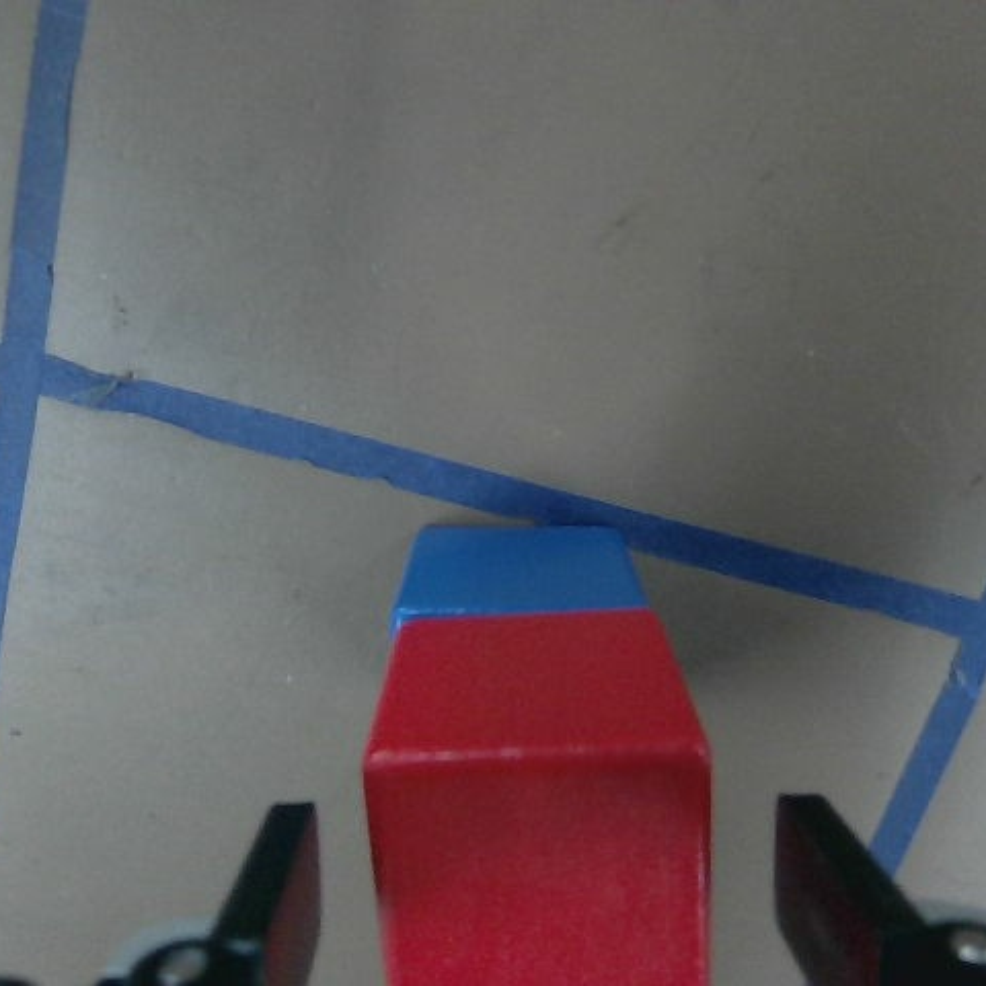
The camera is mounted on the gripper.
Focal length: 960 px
Query: Which way, and how far, should the hand shift sideways to be centered on the red block at <539, 759>?
Result: 0.2 cm left
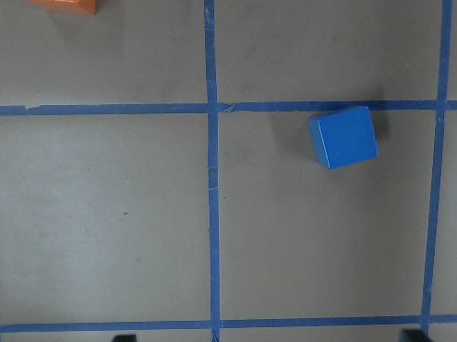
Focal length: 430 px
Query: Which way, and how far, should the hand shift sideways to be centered on the blue block at <343, 135>?
Result: 9.0 cm right
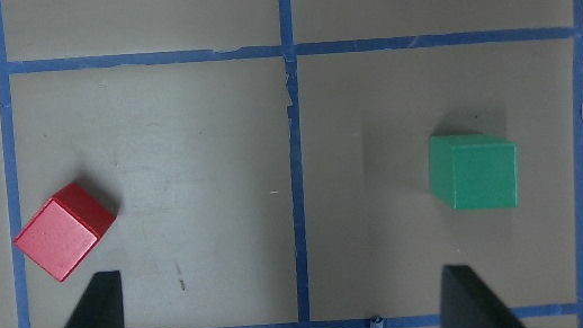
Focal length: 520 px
Query: Which way, and how far, should the hand shift sideways to be centered on the red block at <70, 224>?
Result: 14.0 cm left
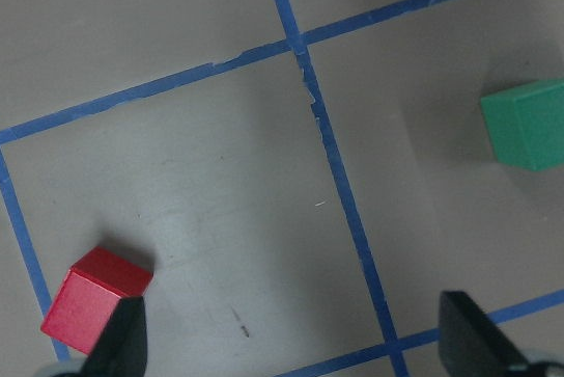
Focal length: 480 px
Query: Which way, and how far, should the hand shift sideways to be centered on the red block at <102, 277>?
Result: 11.4 cm left
